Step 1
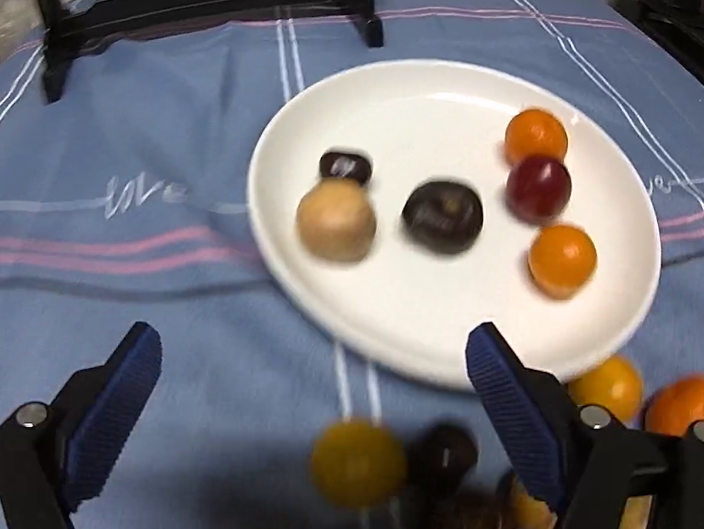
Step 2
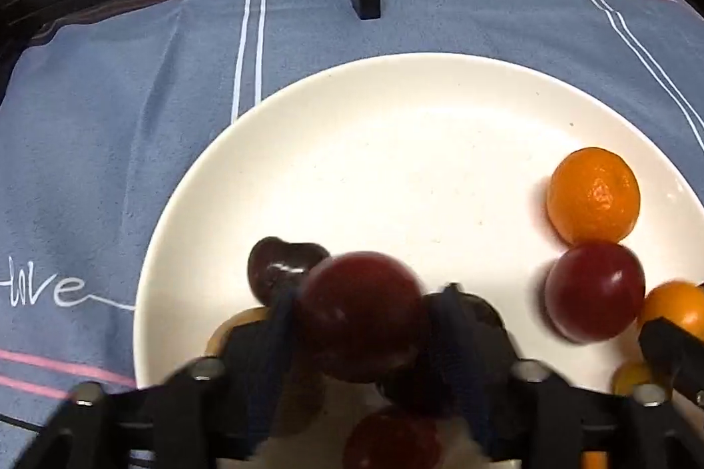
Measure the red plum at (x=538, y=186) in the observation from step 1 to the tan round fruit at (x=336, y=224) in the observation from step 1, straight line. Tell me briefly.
Roughly 12.1 cm in a straight line.

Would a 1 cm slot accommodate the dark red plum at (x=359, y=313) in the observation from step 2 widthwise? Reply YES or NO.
NO

